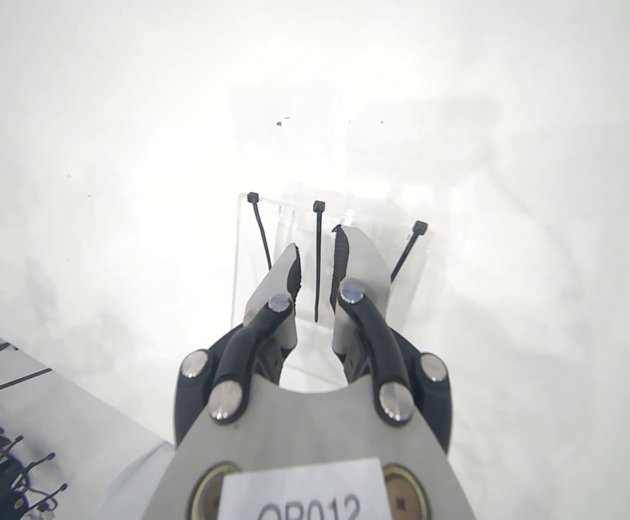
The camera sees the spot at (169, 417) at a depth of 24.8cm.
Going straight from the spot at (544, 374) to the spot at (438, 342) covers 5.9cm.
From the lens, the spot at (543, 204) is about 10.8cm away.
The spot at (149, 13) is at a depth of 13.5cm.
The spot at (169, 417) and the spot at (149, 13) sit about 36.5cm from each other.
